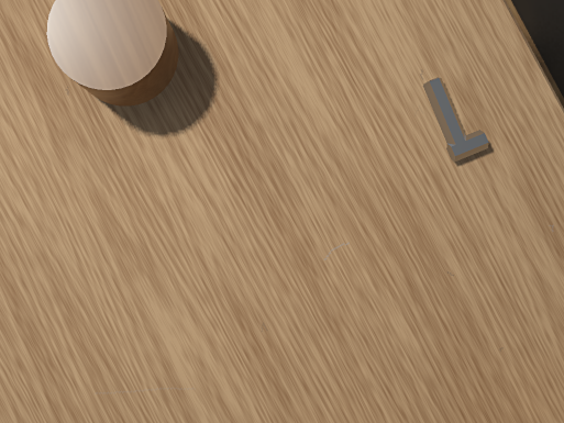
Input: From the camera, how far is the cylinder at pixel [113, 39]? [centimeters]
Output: 27.1
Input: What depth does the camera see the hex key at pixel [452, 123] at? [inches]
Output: 11.7
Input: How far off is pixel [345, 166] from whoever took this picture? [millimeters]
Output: 304
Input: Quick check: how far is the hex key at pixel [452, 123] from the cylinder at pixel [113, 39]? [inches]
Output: 5.9
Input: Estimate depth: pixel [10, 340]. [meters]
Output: 0.300
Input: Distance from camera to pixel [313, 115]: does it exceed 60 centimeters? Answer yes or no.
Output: no
